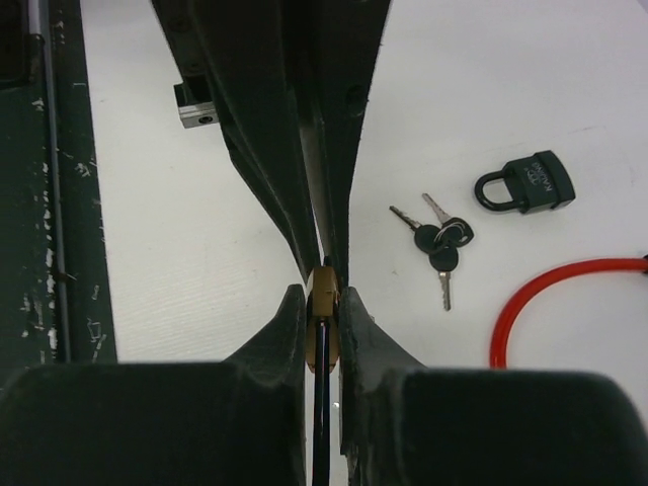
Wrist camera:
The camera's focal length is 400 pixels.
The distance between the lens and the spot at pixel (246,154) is 16.2cm.
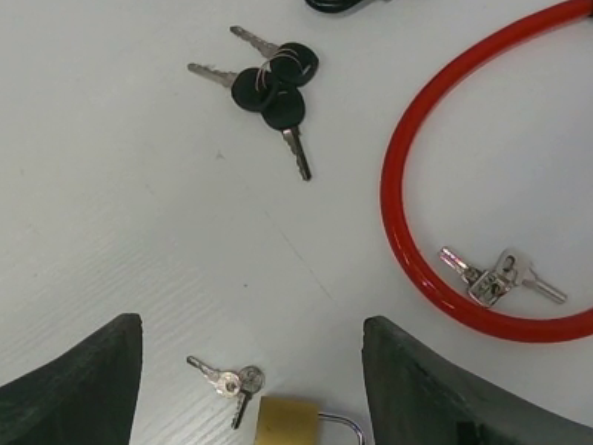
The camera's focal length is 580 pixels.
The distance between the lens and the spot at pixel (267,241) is 33.5cm.
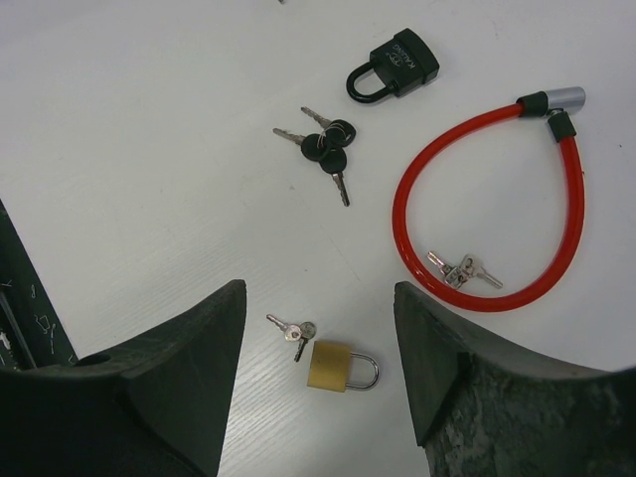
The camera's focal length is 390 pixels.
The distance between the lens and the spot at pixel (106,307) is 33.9cm.
